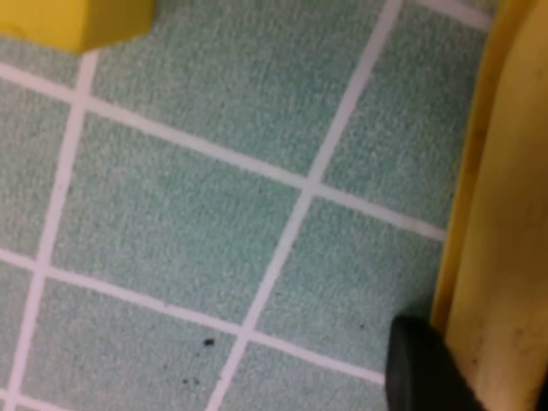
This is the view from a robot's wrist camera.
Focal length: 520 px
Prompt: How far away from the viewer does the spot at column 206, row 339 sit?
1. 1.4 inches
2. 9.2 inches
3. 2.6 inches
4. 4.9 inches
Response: 4. 4.9 inches

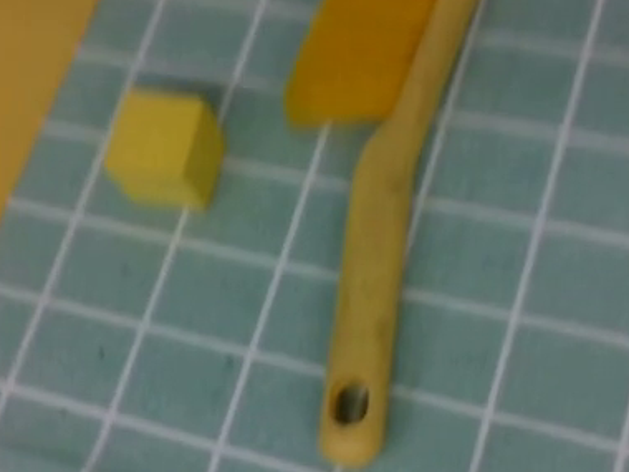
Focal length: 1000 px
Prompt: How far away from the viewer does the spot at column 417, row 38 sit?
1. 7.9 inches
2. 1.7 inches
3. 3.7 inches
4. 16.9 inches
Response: 4. 16.9 inches

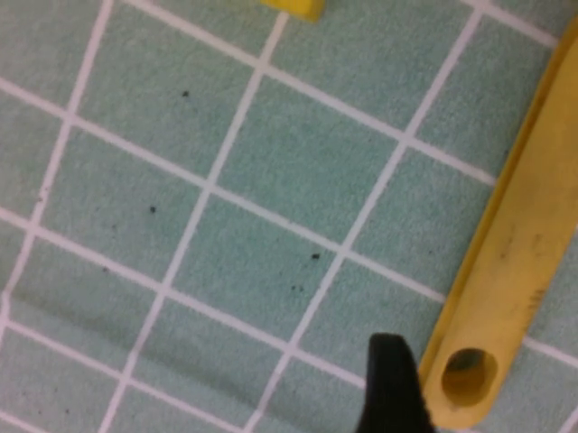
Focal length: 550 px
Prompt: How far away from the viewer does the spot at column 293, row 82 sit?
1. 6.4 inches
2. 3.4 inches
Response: 1. 6.4 inches

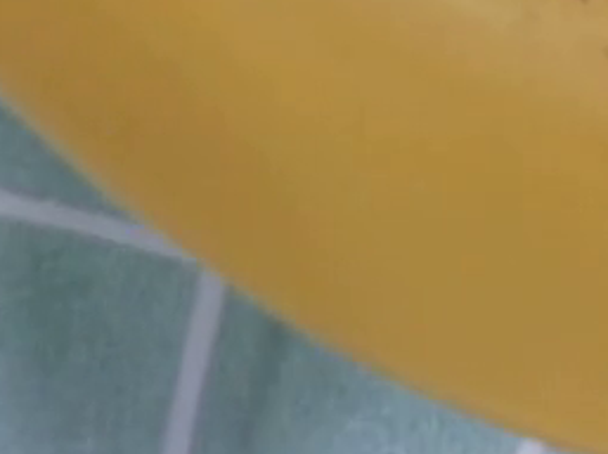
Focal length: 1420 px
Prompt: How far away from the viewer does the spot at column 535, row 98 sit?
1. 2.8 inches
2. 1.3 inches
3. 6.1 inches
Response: 3. 6.1 inches

